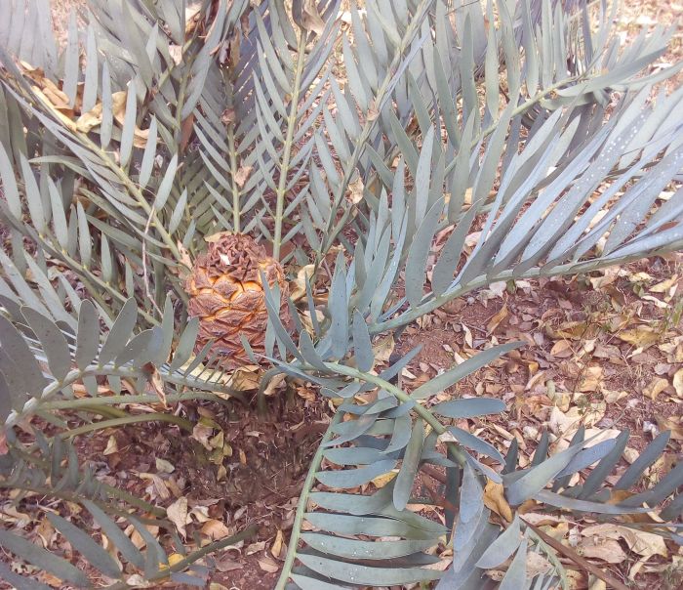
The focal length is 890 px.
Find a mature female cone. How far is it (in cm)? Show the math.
Position in the image: (233, 297)
Edges: (229, 368), (237, 234)
Size in pixels = sqrt((237 - 229)^2 + (368 - 234)^2) = 134 px
Real size: about 28.0 cm
Depth = focal length * real size / size in pixels = 890 * 28.0 / 134 = 186.0 cm
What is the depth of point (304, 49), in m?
2.05
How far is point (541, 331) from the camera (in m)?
2.70
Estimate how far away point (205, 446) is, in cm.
202.4
